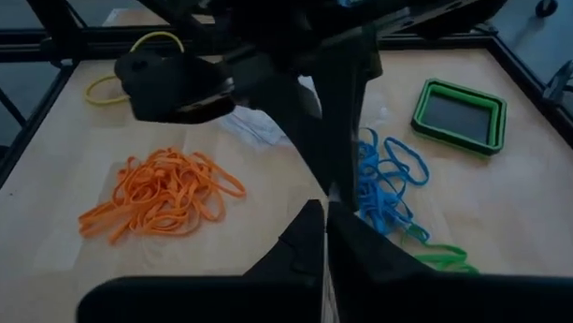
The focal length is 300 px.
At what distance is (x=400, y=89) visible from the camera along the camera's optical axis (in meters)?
0.468

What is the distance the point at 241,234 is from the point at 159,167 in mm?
124

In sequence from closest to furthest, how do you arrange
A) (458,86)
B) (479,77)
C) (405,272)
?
(405,272) → (458,86) → (479,77)

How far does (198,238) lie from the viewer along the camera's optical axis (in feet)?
1.043

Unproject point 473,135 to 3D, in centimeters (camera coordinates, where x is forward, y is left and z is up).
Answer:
(40.2, -25.2, 3.5)

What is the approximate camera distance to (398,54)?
20.76 inches

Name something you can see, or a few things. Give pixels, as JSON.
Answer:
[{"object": "film", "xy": [334, 194]}]

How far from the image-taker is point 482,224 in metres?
0.326

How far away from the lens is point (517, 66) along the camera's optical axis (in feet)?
1.590

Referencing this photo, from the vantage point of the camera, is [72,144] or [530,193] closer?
[530,193]

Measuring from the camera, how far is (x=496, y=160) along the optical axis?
1.252 feet

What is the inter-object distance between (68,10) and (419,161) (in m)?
0.560

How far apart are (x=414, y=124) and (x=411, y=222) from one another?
14.8 centimetres

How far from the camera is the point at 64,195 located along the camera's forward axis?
1.151 feet

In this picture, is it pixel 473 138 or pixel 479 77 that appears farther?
pixel 479 77

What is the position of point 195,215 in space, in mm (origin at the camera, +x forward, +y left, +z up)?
(332, 98, -59)

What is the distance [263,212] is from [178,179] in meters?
0.104

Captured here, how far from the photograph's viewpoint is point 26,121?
0.427 m
